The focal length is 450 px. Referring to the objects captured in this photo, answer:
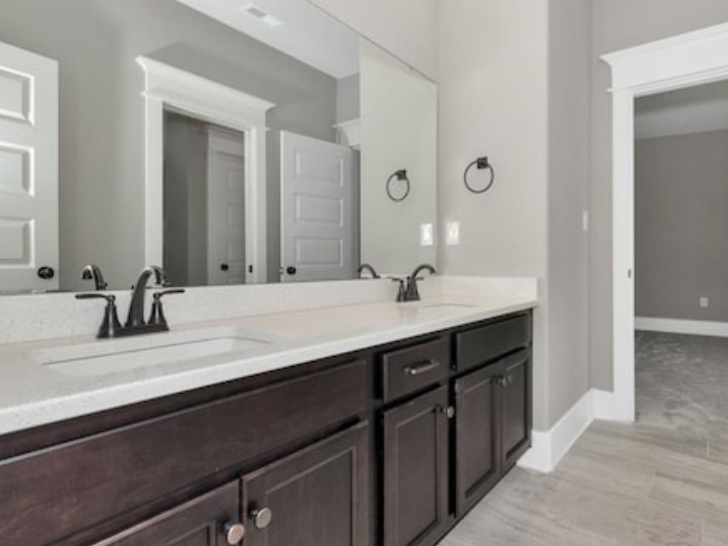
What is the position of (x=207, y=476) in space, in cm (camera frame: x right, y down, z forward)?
(-28, 37, 85)

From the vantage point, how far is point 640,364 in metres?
4.07

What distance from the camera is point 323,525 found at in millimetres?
1044

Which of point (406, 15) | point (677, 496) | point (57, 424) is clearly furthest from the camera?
point (406, 15)

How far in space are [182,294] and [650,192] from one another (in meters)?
6.58

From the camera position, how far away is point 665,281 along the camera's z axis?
590 cm

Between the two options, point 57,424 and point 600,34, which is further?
point 600,34

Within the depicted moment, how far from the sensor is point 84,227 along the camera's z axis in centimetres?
125

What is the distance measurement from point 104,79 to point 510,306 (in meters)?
1.55

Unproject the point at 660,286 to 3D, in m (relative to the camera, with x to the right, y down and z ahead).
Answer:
(4.17, 0.19, 5.94)

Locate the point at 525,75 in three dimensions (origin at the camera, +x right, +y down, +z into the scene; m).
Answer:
(0.81, -0.98, 2.22)

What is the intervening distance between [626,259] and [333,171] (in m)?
1.96

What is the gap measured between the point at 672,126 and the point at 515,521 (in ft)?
18.8

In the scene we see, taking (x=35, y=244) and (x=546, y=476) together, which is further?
(x=546, y=476)

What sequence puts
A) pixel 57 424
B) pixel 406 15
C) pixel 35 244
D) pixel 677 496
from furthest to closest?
pixel 406 15, pixel 677 496, pixel 35 244, pixel 57 424

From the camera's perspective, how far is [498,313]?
1.74m

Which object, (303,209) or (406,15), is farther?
(406,15)

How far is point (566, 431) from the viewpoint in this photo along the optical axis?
2337 millimetres

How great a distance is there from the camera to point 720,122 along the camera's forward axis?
519cm

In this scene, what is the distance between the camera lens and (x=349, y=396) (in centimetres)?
112

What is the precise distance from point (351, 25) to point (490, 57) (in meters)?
0.80

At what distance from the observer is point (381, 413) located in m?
1.22

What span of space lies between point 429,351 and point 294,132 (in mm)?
985
